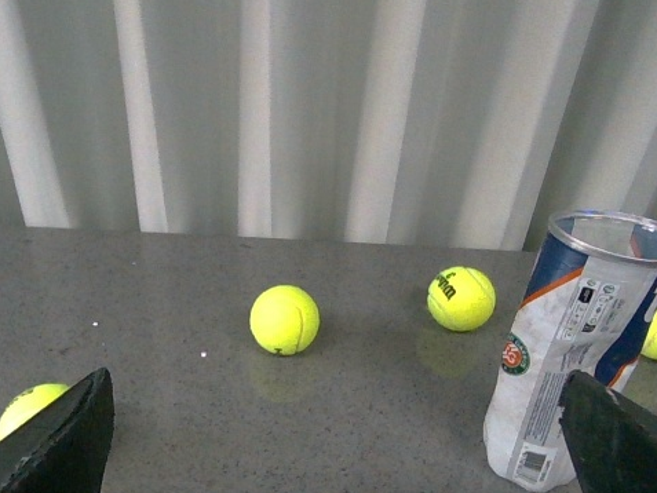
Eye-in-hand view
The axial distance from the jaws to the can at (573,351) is 19.8 cm.
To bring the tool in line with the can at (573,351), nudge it right.
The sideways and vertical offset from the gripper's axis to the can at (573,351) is 17.5 cm to the right and 14.3 cm down.
